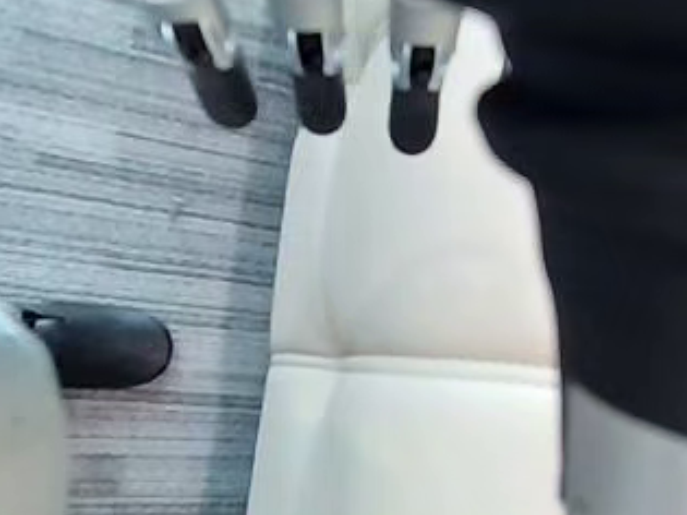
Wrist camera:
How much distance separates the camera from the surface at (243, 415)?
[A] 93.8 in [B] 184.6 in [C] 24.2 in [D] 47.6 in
[C]
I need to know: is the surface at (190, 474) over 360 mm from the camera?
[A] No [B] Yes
[B]
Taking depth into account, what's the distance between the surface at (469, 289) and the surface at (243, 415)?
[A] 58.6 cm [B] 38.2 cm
[B]
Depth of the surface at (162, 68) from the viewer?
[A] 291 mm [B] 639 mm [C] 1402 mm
[B]
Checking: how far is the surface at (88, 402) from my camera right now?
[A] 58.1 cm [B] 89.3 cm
[A]
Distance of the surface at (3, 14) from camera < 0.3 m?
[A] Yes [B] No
[B]
